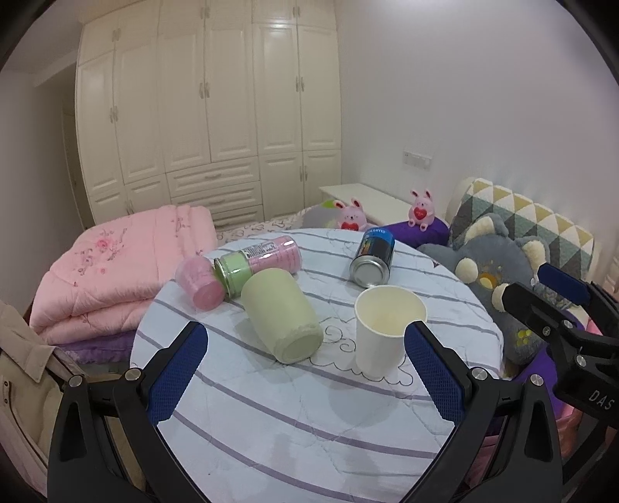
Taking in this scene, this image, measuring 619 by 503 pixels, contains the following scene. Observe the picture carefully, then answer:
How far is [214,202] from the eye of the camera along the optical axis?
1.884m

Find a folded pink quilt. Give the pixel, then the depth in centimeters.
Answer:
(116,267), 71.8 centimeters

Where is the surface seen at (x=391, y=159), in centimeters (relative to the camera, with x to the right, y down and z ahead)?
(61.0, -66.8, 150.4)

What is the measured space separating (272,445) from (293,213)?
2.120 meters

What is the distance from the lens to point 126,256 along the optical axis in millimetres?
800

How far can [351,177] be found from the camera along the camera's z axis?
2.036 m

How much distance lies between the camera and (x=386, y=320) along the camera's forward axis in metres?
0.242

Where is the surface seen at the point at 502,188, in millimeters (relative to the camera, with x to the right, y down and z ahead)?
(862, -289, 739)

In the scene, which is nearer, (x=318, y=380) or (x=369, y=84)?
(x=318, y=380)

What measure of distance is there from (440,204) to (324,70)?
5.031ft

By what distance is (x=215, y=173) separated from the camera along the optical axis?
1.773 meters

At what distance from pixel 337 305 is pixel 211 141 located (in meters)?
1.802

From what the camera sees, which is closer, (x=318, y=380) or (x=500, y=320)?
(x=318, y=380)

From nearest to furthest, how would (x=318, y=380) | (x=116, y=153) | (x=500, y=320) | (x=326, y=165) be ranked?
(x=318, y=380) < (x=500, y=320) < (x=116, y=153) < (x=326, y=165)

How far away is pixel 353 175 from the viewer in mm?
2002

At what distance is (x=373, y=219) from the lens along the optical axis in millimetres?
1252

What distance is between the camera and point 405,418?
18.3cm

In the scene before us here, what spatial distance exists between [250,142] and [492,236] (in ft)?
5.867
